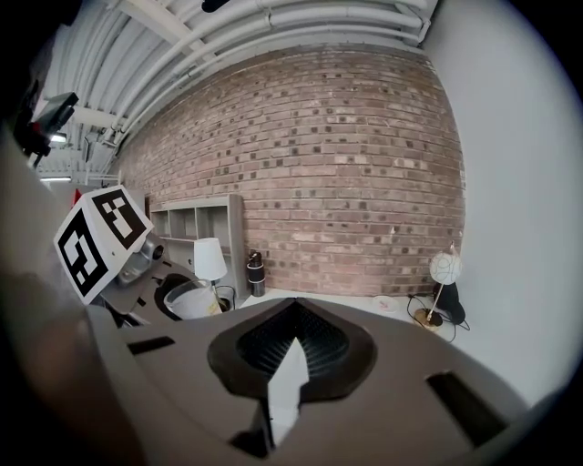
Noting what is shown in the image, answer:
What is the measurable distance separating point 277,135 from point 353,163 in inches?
17.52

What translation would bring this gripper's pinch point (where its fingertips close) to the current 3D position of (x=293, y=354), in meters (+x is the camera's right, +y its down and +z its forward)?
(-0.001, 0.378, 0.286)

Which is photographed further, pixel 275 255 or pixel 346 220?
pixel 275 255

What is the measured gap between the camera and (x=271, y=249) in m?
0.79

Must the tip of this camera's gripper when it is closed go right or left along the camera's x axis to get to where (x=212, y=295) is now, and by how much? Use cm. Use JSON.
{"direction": "left", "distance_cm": 8.1}

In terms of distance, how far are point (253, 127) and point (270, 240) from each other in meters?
0.69

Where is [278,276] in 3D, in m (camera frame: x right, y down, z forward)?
(-0.107, 0.268, 0.812)

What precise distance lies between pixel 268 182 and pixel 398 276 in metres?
0.91

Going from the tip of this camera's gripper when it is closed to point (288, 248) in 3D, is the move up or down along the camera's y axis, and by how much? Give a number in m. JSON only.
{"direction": "down", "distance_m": 0.042}

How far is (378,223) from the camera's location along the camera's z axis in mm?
644

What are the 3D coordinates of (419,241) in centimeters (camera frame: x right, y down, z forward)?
(67.3, 5.2, 60.6)

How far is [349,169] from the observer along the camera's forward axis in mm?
633

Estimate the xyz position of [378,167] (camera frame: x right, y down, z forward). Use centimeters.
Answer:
(41.5, -32.8, 59.9)

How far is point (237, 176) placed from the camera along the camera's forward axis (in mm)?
768

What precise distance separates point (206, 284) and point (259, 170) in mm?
736

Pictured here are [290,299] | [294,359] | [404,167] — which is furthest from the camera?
[404,167]

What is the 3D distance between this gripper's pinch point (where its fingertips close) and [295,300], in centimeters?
0.7

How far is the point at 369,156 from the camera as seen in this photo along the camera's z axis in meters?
0.60

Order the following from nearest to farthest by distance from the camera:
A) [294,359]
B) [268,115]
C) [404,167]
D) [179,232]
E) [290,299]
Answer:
[290,299]
[294,359]
[404,167]
[268,115]
[179,232]

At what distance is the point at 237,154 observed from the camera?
29.39 inches

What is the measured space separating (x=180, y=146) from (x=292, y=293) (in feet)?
4.68

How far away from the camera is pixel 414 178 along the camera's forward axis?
0.56 m

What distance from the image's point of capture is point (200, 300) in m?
0.11

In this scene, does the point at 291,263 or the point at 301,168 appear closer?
the point at 301,168

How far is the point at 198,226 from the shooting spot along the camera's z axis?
28.34 inches

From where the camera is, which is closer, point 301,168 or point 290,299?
point 290,299

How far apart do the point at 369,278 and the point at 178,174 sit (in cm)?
157.2
